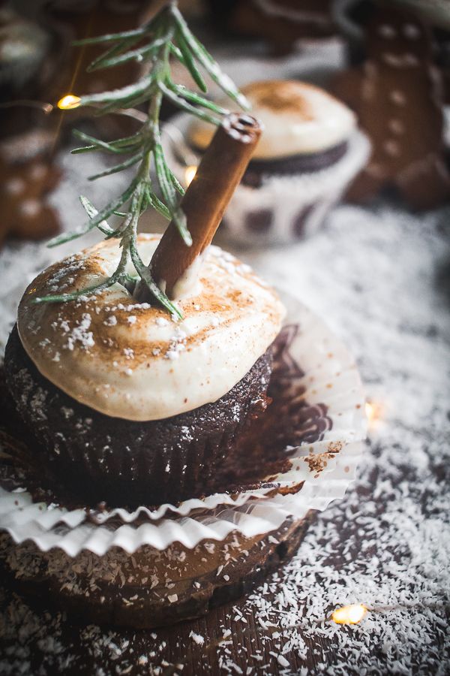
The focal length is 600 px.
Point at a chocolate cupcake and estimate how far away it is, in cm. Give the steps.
Position in the image: (140, 378)
Opposite edges: (23, 420), (280, 326)
Span in pixels = sqrt((280 - 23)**2 + (420 - 326)**2) = 274 px
Physical span ~ 6.0 cm
Depth = focal length * physical span / span in pixels = 600 * 6.0 / 274 = 13.1 cm
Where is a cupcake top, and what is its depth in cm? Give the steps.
Position in the image: (145, 334)
Opposite edges: (22, 336), (278, 330)
Span in pixels = sqrt((278 - 22)**2 + (336 - 330)**2) = 256 px
Physical span ~ 5.5 cm
Depth = focal length * physical span / span in pixels = 600 * 5.5 / 256 = 12.9 cm
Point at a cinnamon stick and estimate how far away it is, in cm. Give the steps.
Position in the image: (205, 203)
Opposite edges: (142, 300), (248, 116)
Span in pixels = sqrt((248 - 142)**2 + (300 - 116)**2) = 212 px
Physical span ~ 4.4 cm
Depth = focal length * physical span / span in pixels = 600 * 4.4 / 212 = 12.5 cm
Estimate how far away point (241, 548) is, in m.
0.138
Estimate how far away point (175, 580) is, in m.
0.130
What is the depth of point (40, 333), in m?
0.129
